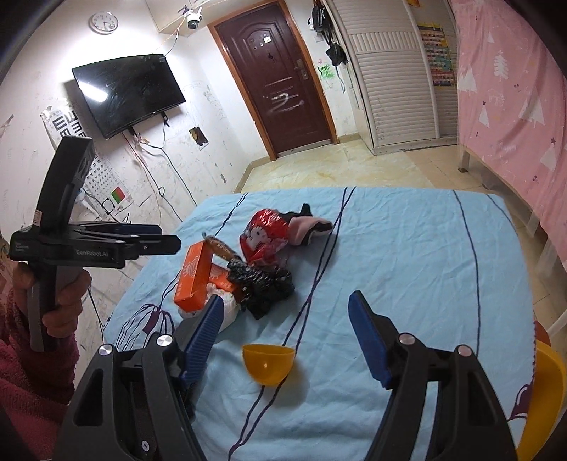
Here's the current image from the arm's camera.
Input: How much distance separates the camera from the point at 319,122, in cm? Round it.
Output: It's roughly 230 cm from the lens.
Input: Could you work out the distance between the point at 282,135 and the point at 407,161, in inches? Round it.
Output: Straight line: 60 in.
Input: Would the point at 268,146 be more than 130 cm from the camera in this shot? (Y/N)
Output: Y
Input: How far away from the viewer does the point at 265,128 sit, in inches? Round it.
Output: 95 in or so.
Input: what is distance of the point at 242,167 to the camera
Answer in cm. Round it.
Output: Somewhere near 250 cm.
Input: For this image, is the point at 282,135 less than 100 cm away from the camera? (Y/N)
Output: N
